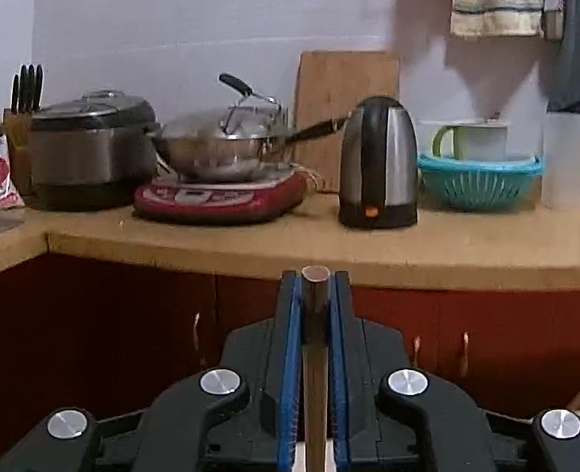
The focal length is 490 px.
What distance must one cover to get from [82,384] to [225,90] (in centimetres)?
83.2

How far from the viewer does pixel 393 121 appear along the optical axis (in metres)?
0.81

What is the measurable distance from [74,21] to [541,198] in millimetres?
1453

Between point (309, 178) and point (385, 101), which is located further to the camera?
point (309, 178)

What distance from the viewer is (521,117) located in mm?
1108

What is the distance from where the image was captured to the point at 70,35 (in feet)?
4.48

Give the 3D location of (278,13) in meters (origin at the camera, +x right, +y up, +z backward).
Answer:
(-0.036, 0.581, -1.195)

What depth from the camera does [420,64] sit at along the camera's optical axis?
1140 mm

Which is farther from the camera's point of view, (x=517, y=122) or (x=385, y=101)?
(x=517, y=122)

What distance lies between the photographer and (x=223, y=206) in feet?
2.86

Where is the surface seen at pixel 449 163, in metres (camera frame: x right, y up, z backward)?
(0.312, 0.138, -0.922)

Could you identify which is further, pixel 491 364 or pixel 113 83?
pixel 113 83

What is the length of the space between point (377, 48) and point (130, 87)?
72.2 centimetres

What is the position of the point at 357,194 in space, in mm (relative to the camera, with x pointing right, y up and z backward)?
(117, 71, -848)

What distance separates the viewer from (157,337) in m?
0.85

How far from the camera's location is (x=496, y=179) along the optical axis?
2.935 ft

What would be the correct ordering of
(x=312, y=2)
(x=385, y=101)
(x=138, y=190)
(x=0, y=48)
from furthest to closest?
(x=0, y=48), (x=312, y=2), (x=138, y=190), (x=385, y=101)

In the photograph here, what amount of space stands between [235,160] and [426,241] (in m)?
0.40

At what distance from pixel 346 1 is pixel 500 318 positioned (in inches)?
34.43

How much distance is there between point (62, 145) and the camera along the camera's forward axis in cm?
93.6

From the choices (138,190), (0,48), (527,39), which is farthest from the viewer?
(0,48)

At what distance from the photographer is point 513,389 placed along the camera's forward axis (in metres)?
0.72

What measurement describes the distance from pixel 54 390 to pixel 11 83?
1.00m
